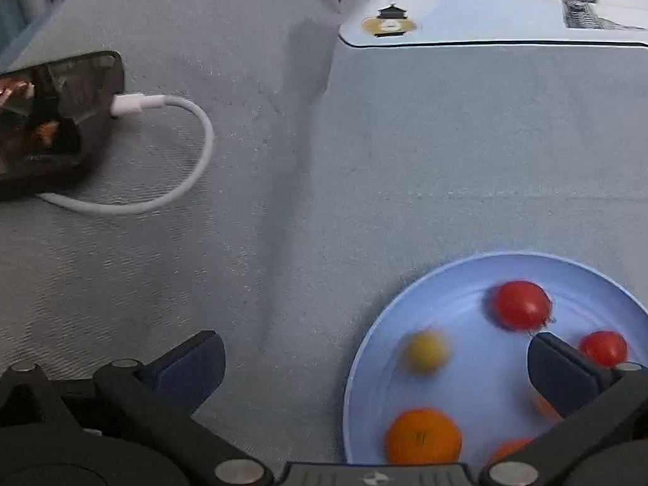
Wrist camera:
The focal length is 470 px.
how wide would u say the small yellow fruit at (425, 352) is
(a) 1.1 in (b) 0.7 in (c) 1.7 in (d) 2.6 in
a
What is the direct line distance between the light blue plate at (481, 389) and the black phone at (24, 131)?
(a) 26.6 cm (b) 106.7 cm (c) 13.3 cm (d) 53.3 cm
a
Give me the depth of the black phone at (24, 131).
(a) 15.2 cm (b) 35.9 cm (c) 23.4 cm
a
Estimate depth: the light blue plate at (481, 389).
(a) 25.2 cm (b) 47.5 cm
a
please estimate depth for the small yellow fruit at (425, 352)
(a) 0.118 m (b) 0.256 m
b
